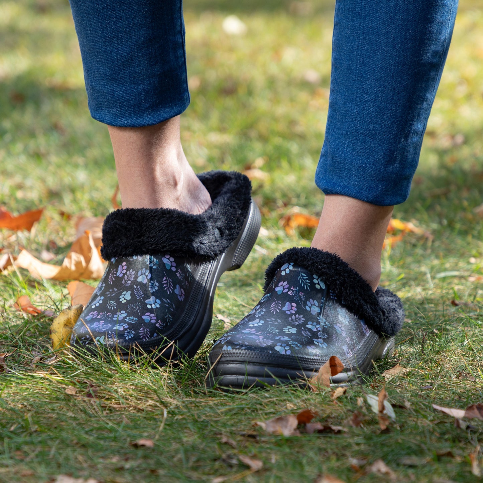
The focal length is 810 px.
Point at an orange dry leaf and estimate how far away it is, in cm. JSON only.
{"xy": [71, 263], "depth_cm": 105.8}
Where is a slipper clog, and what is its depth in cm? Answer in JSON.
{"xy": [308, 324], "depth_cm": 81.9}
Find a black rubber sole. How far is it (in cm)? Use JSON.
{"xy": [282, 373], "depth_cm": 78.8}
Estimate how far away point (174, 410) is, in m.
0.757
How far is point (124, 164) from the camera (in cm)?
88.0
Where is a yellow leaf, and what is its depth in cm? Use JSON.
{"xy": [64, 326], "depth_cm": 88.2}
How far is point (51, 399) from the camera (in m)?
0.770
